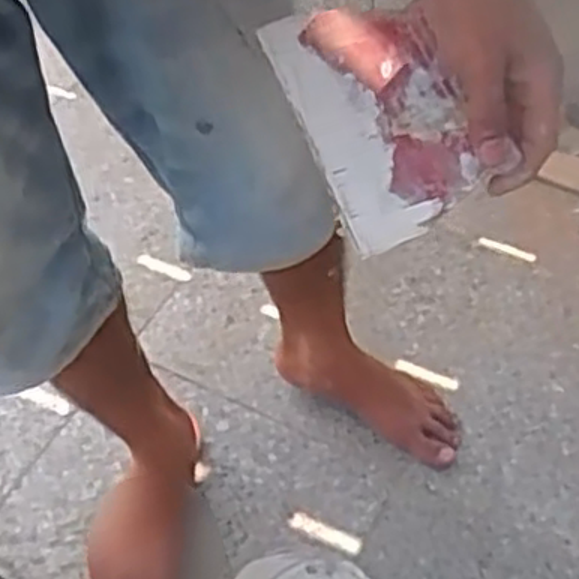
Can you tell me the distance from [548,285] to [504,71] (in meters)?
0.786

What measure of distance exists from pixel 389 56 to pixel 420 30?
28 mm

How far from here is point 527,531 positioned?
1032 millimetres

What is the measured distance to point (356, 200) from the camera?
552 mm

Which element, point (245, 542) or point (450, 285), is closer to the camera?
point (245, 542)

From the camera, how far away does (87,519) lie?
1.064 metres

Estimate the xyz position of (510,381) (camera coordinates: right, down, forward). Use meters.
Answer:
(0.279, 0.116, 1.157)

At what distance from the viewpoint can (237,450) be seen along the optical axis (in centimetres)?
110.6

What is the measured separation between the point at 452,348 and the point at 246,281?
0.292 meters

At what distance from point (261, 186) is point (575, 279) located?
0.649 metres

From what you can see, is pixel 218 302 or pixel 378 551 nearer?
pixel 378 551

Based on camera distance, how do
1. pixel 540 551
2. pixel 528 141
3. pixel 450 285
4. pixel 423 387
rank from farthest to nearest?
pixel 450 285 → pixel 423 387 → pixel 540 551 → pixel 528 141

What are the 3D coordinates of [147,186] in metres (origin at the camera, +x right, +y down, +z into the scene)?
(-0.207, -0.151, 1.365)

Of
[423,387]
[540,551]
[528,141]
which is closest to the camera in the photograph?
[528,141]

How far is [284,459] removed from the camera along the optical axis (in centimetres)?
110.7

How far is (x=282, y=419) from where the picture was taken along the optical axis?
44.92 inches

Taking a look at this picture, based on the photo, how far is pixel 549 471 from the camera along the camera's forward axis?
1.077 meters

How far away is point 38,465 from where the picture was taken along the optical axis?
1097mm

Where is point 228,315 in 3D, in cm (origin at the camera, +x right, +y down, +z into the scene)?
(-8.0, 3.5, 123.5)

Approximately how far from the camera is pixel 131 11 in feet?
2.060

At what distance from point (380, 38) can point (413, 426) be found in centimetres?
59.7

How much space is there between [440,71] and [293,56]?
9.4cm
